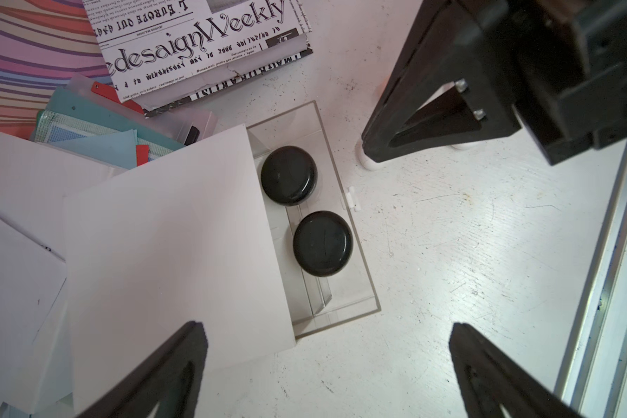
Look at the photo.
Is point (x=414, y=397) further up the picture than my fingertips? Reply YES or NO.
NO

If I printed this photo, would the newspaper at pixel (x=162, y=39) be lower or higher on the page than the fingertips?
higher

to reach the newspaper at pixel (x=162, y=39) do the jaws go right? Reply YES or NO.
NO

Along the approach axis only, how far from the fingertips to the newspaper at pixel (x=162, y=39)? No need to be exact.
29cm

